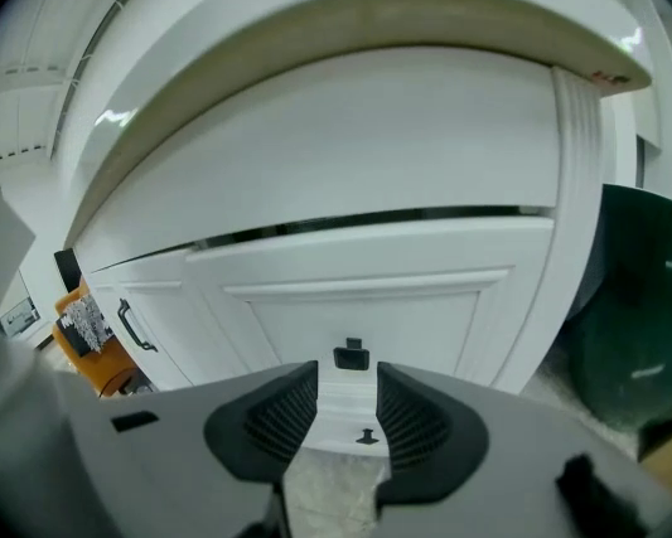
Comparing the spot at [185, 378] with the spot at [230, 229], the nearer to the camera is the spot at [230, 229].
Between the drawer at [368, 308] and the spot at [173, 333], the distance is 0.302 m.
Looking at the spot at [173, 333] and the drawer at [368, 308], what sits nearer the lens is the drawer at [368, 308].
